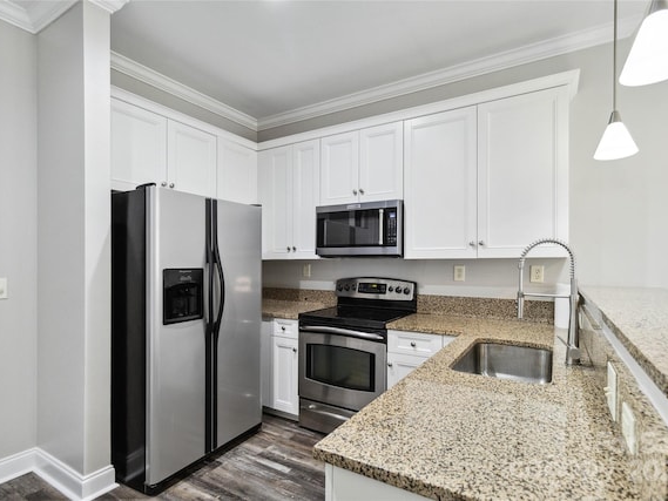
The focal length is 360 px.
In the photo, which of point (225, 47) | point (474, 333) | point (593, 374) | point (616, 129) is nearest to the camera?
point (593, 374)

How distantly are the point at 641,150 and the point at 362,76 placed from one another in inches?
74.8

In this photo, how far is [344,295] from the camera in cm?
309

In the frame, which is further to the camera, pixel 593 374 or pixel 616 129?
pixel 616 129

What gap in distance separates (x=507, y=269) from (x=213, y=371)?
206 cm

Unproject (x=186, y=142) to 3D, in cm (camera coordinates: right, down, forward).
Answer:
(-109, -80, 272)

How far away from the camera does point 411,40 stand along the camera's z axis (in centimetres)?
234

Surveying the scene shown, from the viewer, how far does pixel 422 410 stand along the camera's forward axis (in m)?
0.98

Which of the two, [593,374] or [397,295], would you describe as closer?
[593,374]

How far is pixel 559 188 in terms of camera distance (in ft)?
6.80

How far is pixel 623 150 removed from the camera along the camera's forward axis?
5.10 feet

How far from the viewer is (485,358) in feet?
6.10

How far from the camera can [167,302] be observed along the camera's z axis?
2.02 m

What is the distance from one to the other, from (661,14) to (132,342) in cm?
251

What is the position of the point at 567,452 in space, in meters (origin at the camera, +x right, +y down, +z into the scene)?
(0.49, 0.42, 0.76)

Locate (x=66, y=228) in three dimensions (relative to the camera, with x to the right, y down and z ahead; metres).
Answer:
(-1.45, -0.12, 2.01)

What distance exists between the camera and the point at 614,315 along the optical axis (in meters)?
0.94

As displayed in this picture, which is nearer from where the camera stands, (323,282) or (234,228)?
(234,228)

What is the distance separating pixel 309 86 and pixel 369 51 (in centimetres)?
68

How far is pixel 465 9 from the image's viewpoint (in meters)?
2.04

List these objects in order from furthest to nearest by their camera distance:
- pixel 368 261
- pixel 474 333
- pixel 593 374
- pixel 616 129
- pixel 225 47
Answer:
pixel 368 261
pixel 225 47
pixel 474 333
pixel 616 129
pixel 593 374

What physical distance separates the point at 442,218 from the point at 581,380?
1.40 meters

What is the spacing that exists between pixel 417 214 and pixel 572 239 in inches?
39.0
